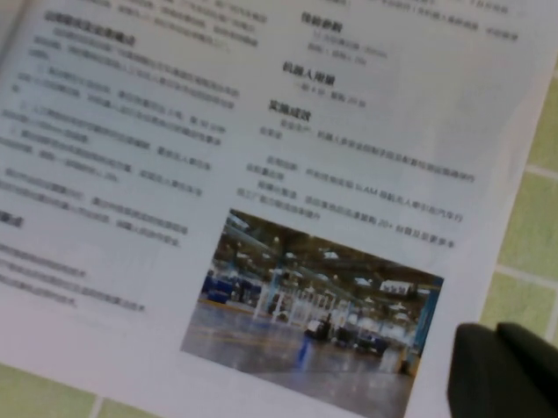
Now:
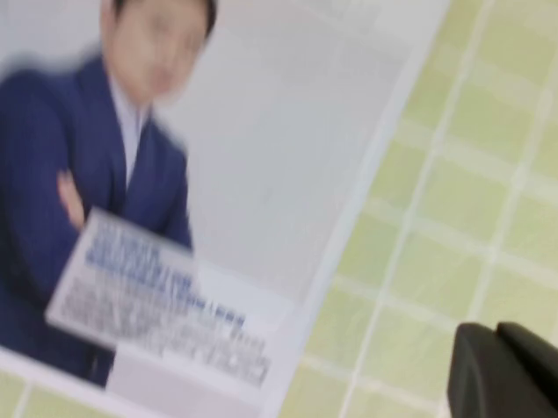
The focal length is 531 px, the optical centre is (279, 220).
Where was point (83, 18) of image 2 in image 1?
out of view
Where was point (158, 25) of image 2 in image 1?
out of view
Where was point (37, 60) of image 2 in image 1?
out of view
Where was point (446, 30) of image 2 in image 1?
out of view
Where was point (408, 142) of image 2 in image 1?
out of view
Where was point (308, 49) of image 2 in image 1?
out of view
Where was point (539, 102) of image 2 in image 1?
out of view
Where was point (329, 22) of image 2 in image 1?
out of view
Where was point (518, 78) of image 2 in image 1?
out of view
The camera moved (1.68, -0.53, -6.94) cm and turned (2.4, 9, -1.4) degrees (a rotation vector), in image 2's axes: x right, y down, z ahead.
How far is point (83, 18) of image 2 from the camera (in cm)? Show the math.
Same point in image 1: out of view, so can't triangulate
Estimated depth: about 26.0 cm
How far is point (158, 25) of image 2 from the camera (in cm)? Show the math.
Same point in image 1: out of view, so can't triangulate
Estimated depth: about 26.5 cm
